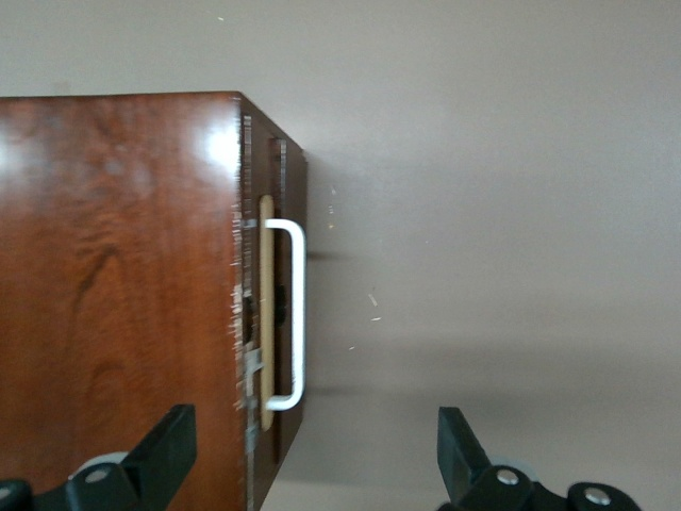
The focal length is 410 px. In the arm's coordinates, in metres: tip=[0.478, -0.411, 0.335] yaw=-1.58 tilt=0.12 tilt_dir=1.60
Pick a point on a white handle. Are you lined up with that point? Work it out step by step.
White handle: pixel (278, 404)
Spot straight below the gripper: (368, 284)
Gap right in the image ≈ -0.069 m
Gap up in the image ≈ -0.080 m
Image right, in the arm's axes = (cos(yaw), sin(yaw)) = (cos(-1.58), sin(-1.58)) = (-0.009, -1.000)
Image up, in the arm's axes = (-sin(yaw), cos(yaw)) = (1.000, -0.009)
Move = gap right * image right + gap up * image up = -0.069 * (-0.009, -1.000) + (-0.080) * (1.000, -0.009) = (-0.079, 0.070) m
New position = tip + move = (0.478, -0.411) + (-0.079, 0.070) = (0.399, -0.341) m
Length of the move = sqrt((-0.079)^2 + 0.070^2) = 0.106 m
Lined up (within 0.02 m)? 0.106 >= 0.02, so no
